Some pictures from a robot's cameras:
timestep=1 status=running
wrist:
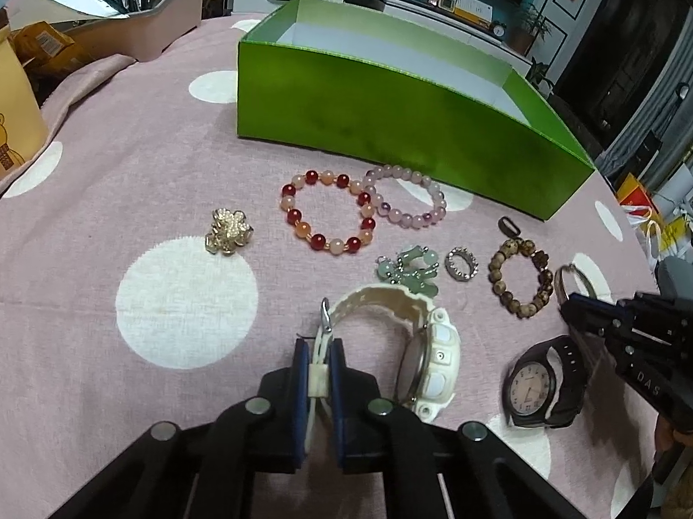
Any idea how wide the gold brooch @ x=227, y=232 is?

22 mm

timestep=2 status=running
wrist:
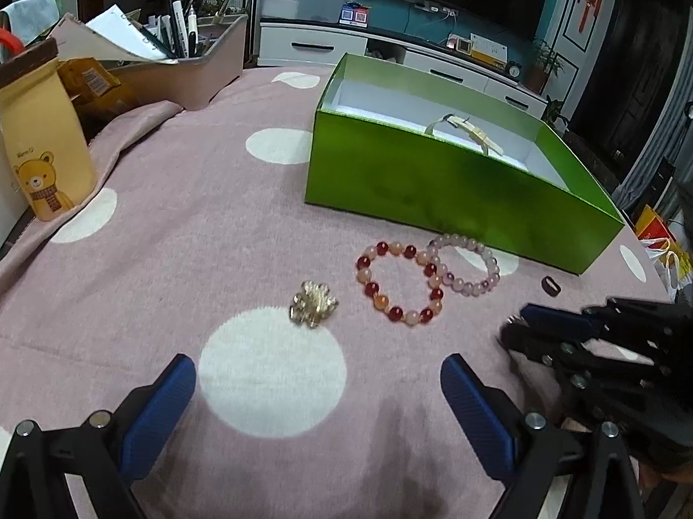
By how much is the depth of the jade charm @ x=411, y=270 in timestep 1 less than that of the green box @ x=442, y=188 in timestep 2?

29 mm

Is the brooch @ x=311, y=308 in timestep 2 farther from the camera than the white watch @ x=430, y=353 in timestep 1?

Yes

